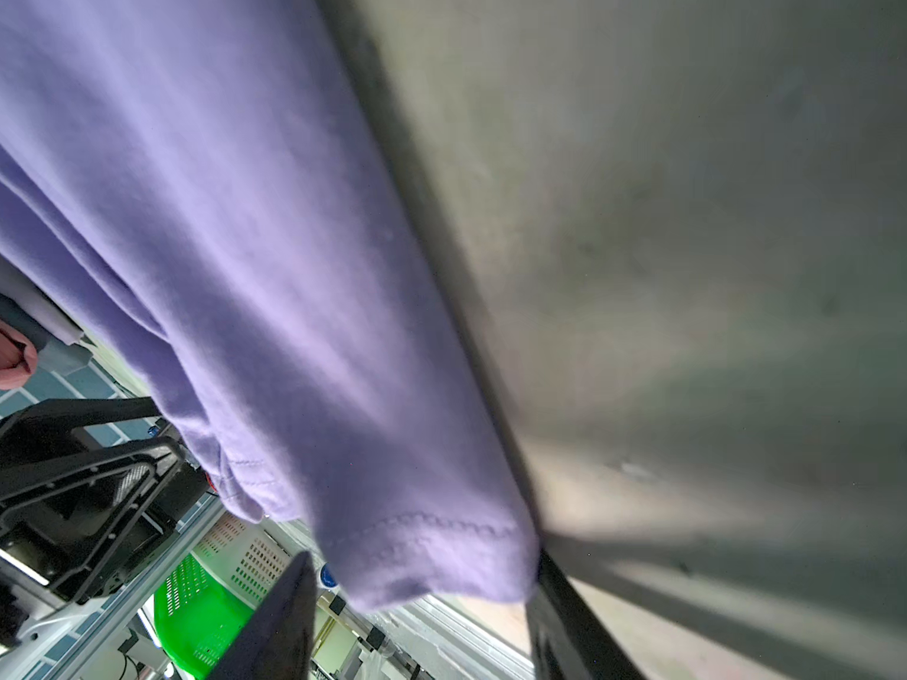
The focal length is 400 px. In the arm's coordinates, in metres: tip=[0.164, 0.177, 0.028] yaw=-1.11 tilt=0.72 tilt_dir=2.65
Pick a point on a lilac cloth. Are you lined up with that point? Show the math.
Lilac cloth: pixel (159, 113)
Spot straight below the gripper: (410, 569)
Gap right in the picture ≈ -0.043 m
Gap up in the picture ≈ 0.084 m
Picture right, in the arm's axes = (cos(yaw), sin(yaw)) = (cos(-1.11), sin(-1.11)) = (0.445, -0.896)
Picture up, in the arm's axes = (-sin(yaw), cos(yaw)) = (0.896, 0.445)
Move = gap right × picture right + gap up × picture up = -0.043 × (0.445, -0.896) + 0.084 × (0.896, 0.445) = (0.056, 0.076) m
New position = tip + move = (0.164, 0.177) + (0.056, 0.076) = (0.220, 0.253) m
Length of the move = √(0.056² + 0.076²) = 0.094 m
Lined up (within 0.02 m)? 0.094 ≥ 0.02, so no
